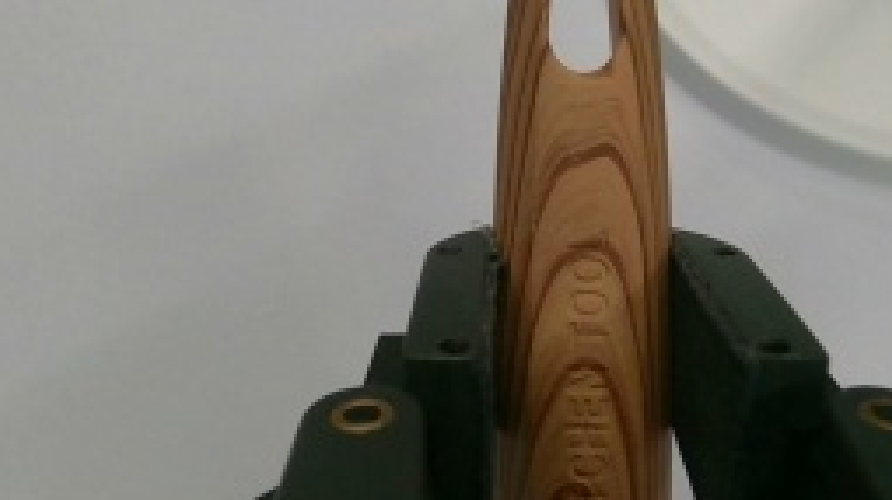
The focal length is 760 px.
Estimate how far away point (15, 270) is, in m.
0.209
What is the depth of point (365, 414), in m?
0.073
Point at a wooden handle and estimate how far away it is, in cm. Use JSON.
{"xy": [578, 187], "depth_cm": 9.5}
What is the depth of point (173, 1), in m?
0.260
